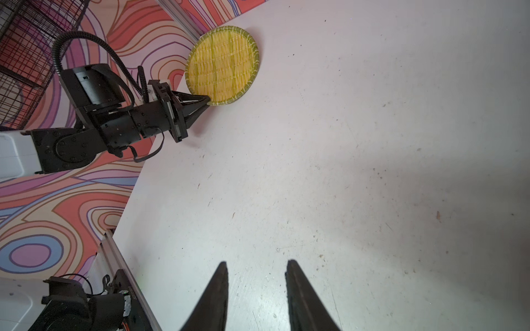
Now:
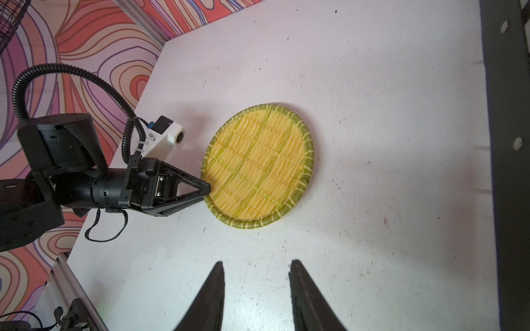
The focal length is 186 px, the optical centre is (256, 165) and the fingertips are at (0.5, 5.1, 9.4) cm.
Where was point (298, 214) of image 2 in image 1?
[332, 203]
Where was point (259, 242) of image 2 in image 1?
[289, 230]
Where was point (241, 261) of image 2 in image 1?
[269, 248]
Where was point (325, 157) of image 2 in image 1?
[365, 144]
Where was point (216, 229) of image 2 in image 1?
[245, 214]
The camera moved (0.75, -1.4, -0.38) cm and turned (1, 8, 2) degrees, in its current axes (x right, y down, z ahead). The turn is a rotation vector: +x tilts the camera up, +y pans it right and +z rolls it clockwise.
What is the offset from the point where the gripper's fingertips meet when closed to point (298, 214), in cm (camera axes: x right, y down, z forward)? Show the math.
Match in image 1: (332, 203)
Lens distortion: small, but non-square pixels can throw off triangulation
Depth by eye ~ 24.1 cm
Right of the camera ~ 5.5 cm
Down from the camera ~ 5.9 cm
Offset = (right, down, depth) - fingertips = (5.5, 5.9, 24.1) - (0.5, 5.1, 9.4) = (5.0, 0.8, 14.7) cm
Between the fingers? no
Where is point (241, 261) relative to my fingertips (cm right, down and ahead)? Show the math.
Match in image 1: (269, 248)
Lens distortion: small
Corrected for the turn = (269, 248) rotated by (-1, -8, -2) degrees = (246, 252)
Disparity in y = 252 - 261 = -9 px, too small to triangulate
Depth by eye ~ 25.7 cm
Right of the camera ~ -2.0 cm
Down from the camera ~ 12.5 cm
Offset = (right, down, depth) - fingertips = (-2.0, 12.5, 25.7) - (0.5, 5.1, 9.4) = (-2.5, 7.4, 16.3) cm
Between the fingers? no
